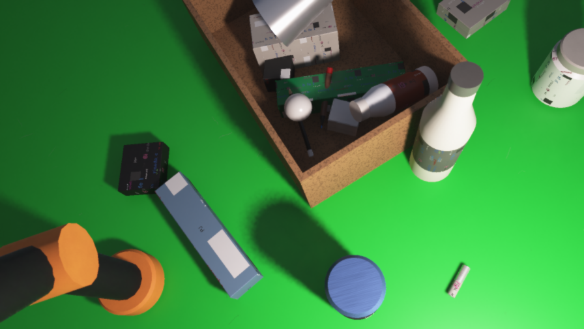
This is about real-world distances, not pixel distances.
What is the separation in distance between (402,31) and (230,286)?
1.437 feet

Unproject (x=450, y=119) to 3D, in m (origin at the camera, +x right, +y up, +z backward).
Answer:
(0.170, 0.048, -0.455)

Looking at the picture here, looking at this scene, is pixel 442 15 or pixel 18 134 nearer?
pixel 442 15

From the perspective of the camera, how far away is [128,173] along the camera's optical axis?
2.156 ft

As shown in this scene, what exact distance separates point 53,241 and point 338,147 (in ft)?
1.293

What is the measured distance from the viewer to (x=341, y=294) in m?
0.455

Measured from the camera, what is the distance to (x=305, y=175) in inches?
20.15

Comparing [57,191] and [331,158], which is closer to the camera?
[331,158]

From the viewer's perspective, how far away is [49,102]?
0.764 m

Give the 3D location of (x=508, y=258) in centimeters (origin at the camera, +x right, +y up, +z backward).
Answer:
(28.3, -12.3, -55.6)

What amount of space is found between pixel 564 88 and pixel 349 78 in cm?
29.0

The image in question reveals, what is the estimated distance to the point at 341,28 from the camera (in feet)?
2.370

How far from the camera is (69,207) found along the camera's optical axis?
68.2 cm

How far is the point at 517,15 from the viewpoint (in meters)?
0.683

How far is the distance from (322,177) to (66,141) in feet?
1.539

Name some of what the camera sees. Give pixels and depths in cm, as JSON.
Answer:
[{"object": "bottle", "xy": [446, 125], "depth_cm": 46.2}, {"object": "block", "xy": [342, 118], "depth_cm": 61.4}, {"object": "box", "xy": [143, 168], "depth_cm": 65.6}]

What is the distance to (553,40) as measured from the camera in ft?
2.158

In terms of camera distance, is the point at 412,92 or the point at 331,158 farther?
the point at 412,92
